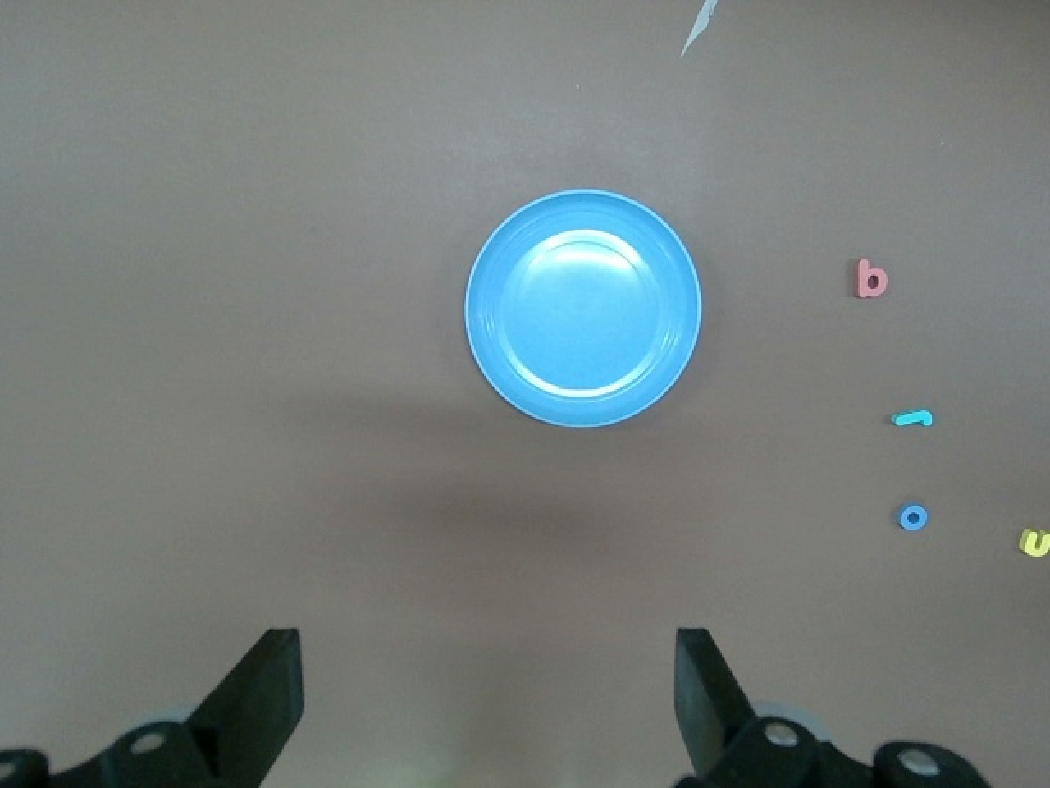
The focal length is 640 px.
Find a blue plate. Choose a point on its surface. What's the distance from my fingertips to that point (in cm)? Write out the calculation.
Where the fingertips would meet: at (490, 641), depth ≈ 16.4 cm
Blue plate: at (581, 311), depth ≈ 54.8 cm
Ahead = object depth − fingertip depth = 54.8 − 16.4 = 38.4 cm
Right of the fingertips ≈ 5.5 cm
Down from the fingertips ≈ -14.0 cm
Straight-line distance = √(ahead² + right² + down²) = √(38.4² + 5.5² + (-14.0)²) = 41.2 cm
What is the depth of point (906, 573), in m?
0.602
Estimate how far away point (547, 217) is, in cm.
52.6
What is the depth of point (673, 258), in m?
0.533
